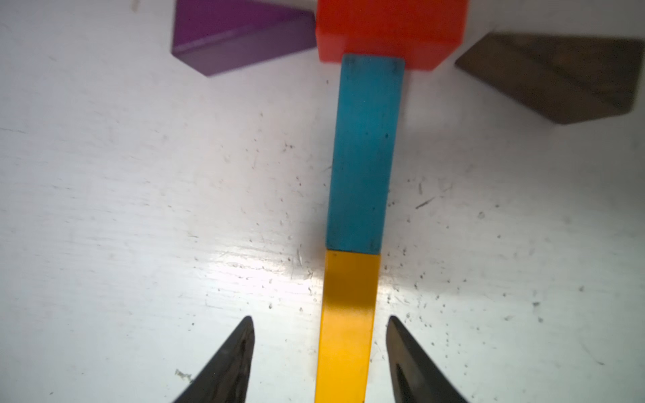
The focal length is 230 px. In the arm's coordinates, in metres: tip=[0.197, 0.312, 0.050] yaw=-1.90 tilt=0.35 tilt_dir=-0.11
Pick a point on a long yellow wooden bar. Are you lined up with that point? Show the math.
Long yellow wooden bar: at (349, 314)
Where the gripper would land: (326, 292)
Gap right in the image ≈ 0.012 m
Gap up in the image ≈ -0.011 m
Image right, in the arm's axes = (cos(yaw), sin(yaw)) = (cos(-1.90), sin(-1.90)) = (-0.323, -0.946)
Image up, in the arm's axes = (-sin(yaw), cos(yaw)) = (0.946, -0.323)
Move = gap right * image right + gap up * image up = 0.012 * (-0.323, -0.946) + (-0.011) * (0.946, -0.323) = (-0.014, -0.008) m
New position = tip + move = (0.197, 0.312) + (-0.014, -0.008) = (0.183, 0.304) m
Distance to move = sqrt((-0.014)^2 + (-0.008)^2) = 0.016 m
Lined up (within 0.02 m)? 0.016 < 0.02, so yes
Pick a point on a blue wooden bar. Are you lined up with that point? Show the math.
Blue wooden bar: at (365, 153)
Where the gripper would land: (326, 292)
Gap right in the image ≈ 0.018 m
Gap up in the image ≈ 0.070 m
Image right, in the arm's axes = (cos(yaw), sin(yaw)) = (cos(-1.90), sin(-1.90)) = (-0.323, -0.946)
Image up, in the arm's axes = (-sin(yaw), cos(yaw)) = (0.946, -0.323)
Move = gap right * image right + gap up * image up = 0.018 * (-0.323, -0.946) + 0.070 * (0.946, -0.323) = (0.060, -0.040) m
New position = tip + move = (0.197, 0.312) + (0.060, -0.040) = (0.257, 0.272) m
Distance to move = sqrt(0.060^2 + (-0.040)^2) = 0.072 m
Lined up (within 0.02 m)? 0.072 >= 0.02, so no
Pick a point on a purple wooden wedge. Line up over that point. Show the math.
Purple wooden wedge: at (240, 35)
Where the gripper would land: (326, 292)
Gap right in the image ≈ -0.037 m
Gap up in the image ≈ 0.115 m
Image right, in the arm's axes = (cos(yaw), sin(yaw)) = (cos(-1.90), sin(-1.90)) = (-0.323, -0.946)
Image up, in the arm's axes = (-sin(yaw), cos(yaw)) = (0.946, -0.323)
Move = gap right * image right + gap up * image up = -0.037 * (-0.323, -0.946) + 0.115 * (0.946, -0.323) = (0.121, -0.002) m
New position = tip + move = (0.197, 0.312) + (0.121, -0.002) = (0.318, 0.310) m
Distance to move = sqrt(0.121^2 + (-0.002)^2) = 0.121 m
Lined up to begin with (within 0.02 m)? 0.121 >= 0.02, so no
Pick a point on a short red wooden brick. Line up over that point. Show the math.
Short red wooden brick: at (390, 28)
Where the gripper would land: (326, 292)
Gap right in the image ≈ 0.025 m
Gap up in the image ≈ 0.115 m
Image right, in the arm's axes = (cos(yaw), sin(yaw)) = (cos(-1.90), sin(-1.90)) = (-0.323, -0.946)
Image up, in the arm's axes = (-sin(yaw), cos(yaw)) = (0.946, -0.323)
Move = gap right * image right + gap up * image up = 0.025 * (-0.323, -0.946) + 0.115 * (0.946, -0.323) = (0.101, -0.061) m
New position = tip + move = (0.197, 0.312) + (0.101, -0.061) = (0.298, 0.251) m
Distance to move = sqrt(0.101^2 + (-0.061)^2) = 0.118 m
Lined up to begin with (within 0.02 m)? 0.118 >= 0.02, so no
